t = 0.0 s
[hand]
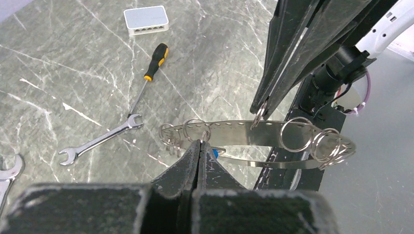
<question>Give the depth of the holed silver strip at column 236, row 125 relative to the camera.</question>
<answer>15 cm.</answer>
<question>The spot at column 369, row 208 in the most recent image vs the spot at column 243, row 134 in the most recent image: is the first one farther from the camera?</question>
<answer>Yep.</answer>
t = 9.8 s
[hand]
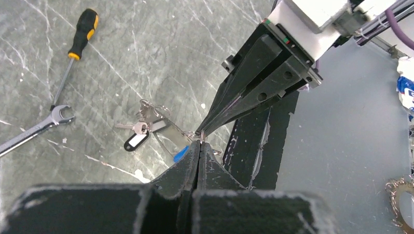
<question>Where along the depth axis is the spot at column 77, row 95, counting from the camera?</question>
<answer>38 cm.</answer>
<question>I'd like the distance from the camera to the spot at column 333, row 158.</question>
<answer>51 cm.</answer>
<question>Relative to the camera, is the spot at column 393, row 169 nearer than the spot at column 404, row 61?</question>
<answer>Yep.</answer>
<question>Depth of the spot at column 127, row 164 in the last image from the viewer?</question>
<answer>37 cm.</answer>
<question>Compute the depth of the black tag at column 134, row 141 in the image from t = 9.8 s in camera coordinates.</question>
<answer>38 cm.</answer>
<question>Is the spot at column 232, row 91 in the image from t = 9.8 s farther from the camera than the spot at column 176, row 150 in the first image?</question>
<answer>Nope.</answer>
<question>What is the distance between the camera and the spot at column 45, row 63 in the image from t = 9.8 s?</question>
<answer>38 cm.</answer>
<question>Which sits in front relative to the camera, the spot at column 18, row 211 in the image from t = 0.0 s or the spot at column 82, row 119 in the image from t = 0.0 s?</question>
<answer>The spot at column 18, row 211 in the image from t = 0.0 s.</answer>
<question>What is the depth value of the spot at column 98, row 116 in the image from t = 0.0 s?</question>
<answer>47 cm.</answer>
